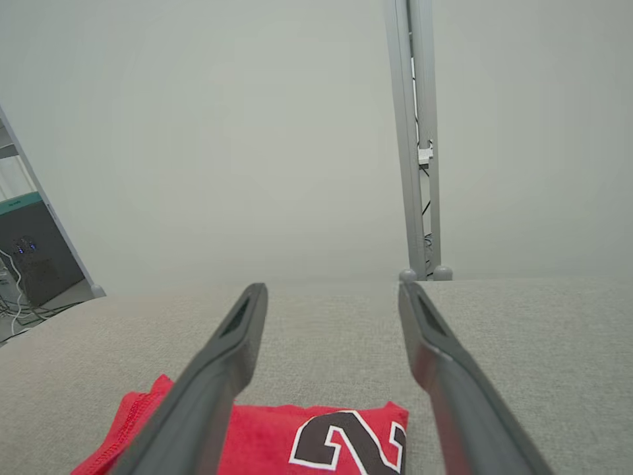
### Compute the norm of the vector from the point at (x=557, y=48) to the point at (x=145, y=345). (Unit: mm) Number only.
745

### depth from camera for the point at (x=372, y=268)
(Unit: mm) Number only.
738

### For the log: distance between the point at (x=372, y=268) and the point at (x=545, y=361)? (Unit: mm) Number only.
497

